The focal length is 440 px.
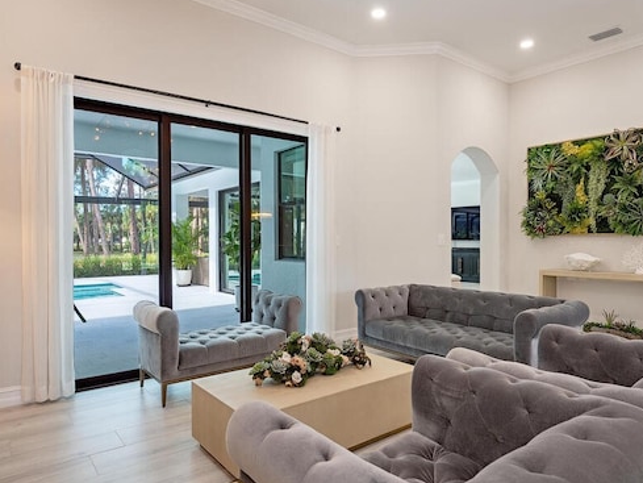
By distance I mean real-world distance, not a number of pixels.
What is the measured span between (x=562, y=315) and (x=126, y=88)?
4.21 metres

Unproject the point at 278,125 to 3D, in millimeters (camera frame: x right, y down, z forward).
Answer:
(-481, -1299, 4956)

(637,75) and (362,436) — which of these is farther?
(637,75)

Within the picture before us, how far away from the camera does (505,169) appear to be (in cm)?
653

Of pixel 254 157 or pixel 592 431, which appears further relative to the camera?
pixel 254 157

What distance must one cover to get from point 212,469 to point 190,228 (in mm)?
2590

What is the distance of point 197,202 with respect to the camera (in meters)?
4.66

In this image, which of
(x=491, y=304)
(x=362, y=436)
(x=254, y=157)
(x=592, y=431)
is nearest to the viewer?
(x=592, y=431)

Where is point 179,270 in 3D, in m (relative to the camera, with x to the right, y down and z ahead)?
(-1.41, 0.29, 4.44)

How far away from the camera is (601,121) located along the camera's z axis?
5.58 m

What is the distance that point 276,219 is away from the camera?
17.4 feet

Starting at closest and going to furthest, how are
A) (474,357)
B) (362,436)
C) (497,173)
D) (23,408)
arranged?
(474,357) → (362,436) → (23,408) → (497,173)

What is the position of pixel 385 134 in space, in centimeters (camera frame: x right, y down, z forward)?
(83, -136, 559)

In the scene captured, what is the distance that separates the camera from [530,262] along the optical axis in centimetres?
630

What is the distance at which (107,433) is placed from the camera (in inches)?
117

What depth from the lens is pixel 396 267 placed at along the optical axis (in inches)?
219

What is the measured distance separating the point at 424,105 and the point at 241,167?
2462 mm

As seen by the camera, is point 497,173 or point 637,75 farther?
point 497,173

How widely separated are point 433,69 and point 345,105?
1.22 meters

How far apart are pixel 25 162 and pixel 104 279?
1.20 m

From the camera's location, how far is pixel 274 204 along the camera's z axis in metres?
5.27

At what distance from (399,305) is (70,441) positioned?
3252 millimetres

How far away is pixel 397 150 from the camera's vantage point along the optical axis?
5.58 meters
